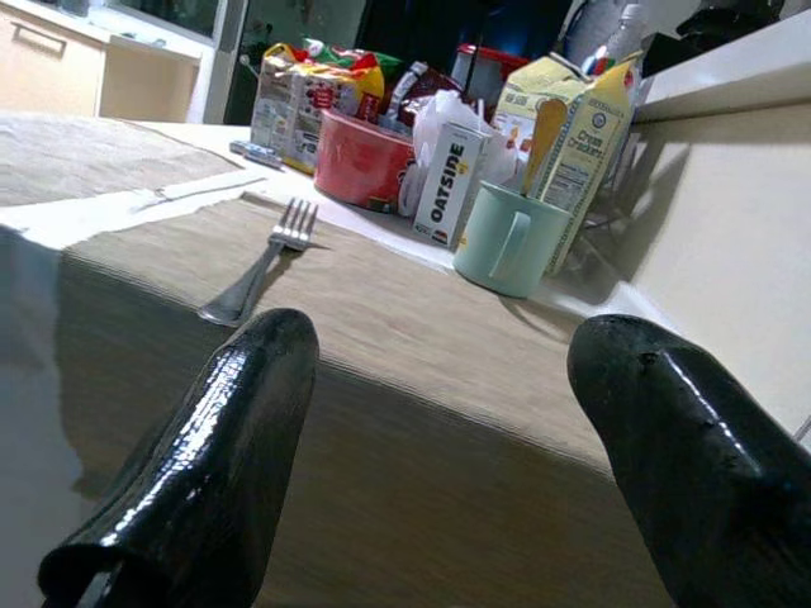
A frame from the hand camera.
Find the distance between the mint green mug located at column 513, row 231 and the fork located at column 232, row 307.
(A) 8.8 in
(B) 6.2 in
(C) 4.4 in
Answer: A
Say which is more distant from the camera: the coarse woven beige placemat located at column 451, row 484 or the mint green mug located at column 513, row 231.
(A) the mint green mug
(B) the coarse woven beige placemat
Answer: A
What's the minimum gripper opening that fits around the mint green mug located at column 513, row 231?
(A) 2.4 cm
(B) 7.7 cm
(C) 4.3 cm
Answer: B
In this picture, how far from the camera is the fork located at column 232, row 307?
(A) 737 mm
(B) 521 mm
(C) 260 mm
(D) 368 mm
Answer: C
